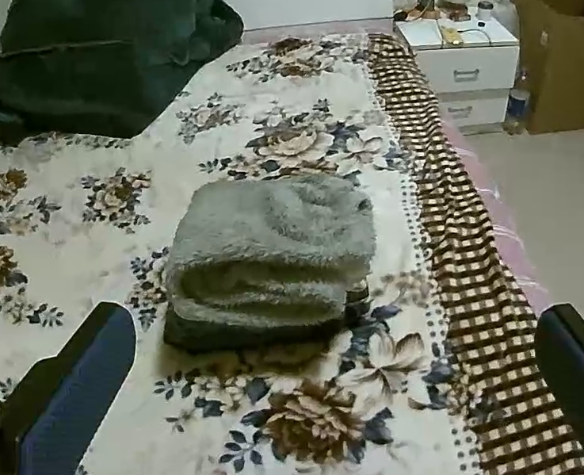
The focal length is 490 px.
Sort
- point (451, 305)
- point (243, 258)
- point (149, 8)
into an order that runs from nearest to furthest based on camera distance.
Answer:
1. point (243, 258)
2. point (451, 305)
3. point (149, 8)

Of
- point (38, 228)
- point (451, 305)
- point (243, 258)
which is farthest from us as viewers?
point (38, 228)

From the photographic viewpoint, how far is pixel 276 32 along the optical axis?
1829 mm

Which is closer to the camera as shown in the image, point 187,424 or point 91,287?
point 187,424

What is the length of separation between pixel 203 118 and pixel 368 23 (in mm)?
908

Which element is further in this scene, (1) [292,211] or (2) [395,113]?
(2) [395,113]

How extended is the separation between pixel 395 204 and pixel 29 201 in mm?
952

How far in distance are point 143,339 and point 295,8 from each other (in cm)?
151.9

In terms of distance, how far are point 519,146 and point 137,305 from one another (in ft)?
5.824

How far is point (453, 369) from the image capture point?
2.563ft

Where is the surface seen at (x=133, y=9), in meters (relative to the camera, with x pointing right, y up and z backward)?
(-0.577, 0.779, -1.517)

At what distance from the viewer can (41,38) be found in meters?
1.408

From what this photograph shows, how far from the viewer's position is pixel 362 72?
4.963 feet

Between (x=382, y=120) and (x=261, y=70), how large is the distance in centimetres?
52.3

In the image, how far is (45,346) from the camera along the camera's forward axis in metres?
0.884

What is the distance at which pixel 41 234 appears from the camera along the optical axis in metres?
1.098

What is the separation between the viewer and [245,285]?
70.0 centimetres

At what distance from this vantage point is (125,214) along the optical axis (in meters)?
1.130

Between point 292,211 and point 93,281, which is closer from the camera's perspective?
point 292,211

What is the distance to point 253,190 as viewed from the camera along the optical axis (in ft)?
2.651

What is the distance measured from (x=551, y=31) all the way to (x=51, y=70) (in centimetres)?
188.3

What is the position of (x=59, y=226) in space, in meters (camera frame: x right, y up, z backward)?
(-0.582, 0.011, -1.119)

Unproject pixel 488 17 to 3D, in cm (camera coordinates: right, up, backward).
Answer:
(86.2, 95.4, -185.2)
